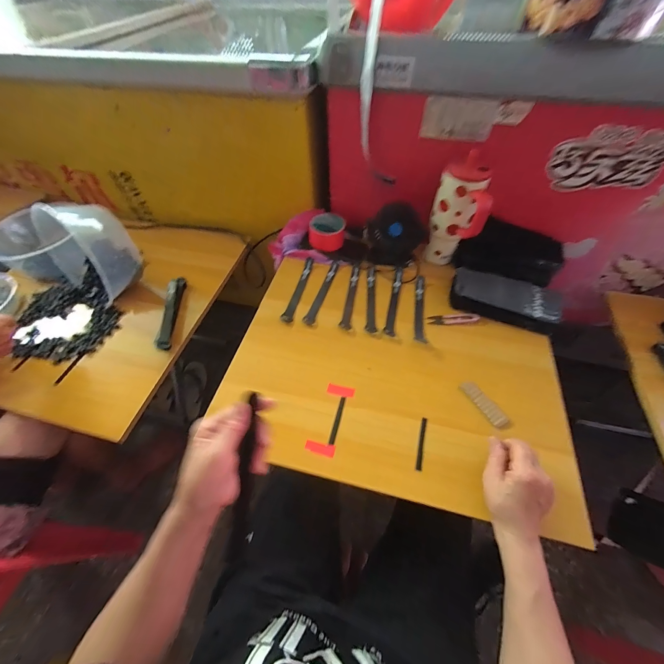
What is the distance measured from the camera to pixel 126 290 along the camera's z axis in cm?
70.5

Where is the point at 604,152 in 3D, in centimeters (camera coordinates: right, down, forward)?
(48.9, -32.1, 51.4)

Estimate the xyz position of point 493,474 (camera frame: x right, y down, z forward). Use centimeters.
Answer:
(22.5, 19.8, 39.9)

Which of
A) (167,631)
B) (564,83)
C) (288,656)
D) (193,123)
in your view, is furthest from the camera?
(193,123)

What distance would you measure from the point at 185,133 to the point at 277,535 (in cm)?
110.2

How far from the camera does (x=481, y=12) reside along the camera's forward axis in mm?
836

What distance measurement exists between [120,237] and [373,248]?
61.3 cm

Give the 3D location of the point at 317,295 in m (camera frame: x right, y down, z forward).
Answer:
(-0.034, -0.084, 0.654)

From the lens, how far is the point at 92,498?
940 millimetres

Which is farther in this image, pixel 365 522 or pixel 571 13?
pixel 365 522

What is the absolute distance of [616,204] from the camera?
1.914 ft

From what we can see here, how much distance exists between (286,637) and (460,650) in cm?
27.4

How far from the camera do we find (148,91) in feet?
2.59

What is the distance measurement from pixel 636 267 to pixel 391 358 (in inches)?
24.70

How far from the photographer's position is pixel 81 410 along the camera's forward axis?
26.66 inches

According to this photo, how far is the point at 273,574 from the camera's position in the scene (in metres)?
0.49

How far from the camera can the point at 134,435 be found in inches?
40.59

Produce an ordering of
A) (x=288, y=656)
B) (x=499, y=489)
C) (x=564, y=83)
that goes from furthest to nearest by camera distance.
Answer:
(x=564, y=83), (x=499, y=489), (x=288, y=656)

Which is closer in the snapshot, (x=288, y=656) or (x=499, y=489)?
(x=288, y=656)

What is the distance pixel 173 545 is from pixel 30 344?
0.67m

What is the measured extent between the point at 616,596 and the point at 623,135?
1.21m

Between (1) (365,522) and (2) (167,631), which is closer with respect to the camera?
(2) (167,631)

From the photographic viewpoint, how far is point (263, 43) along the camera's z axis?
5.961 feet
